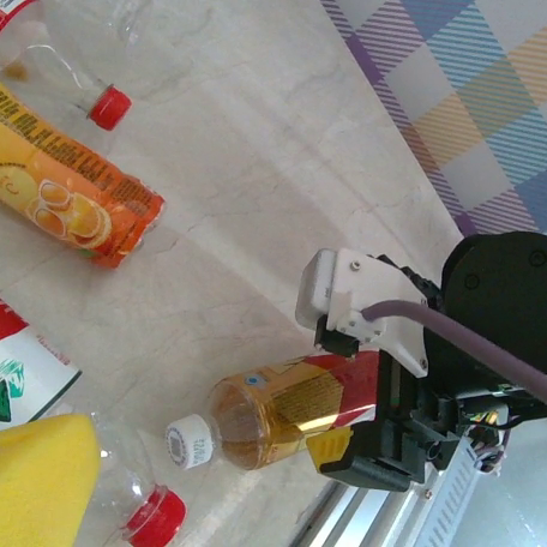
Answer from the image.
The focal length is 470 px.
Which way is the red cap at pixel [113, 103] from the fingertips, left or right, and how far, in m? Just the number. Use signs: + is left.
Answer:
0.156
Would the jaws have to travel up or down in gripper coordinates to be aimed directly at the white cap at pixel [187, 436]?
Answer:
down
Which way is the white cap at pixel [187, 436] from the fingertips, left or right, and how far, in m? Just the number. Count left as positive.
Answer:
0.086
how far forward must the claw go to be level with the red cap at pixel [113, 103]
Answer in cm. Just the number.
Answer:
28.7
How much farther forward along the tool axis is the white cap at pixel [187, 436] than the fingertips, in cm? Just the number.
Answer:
14.1
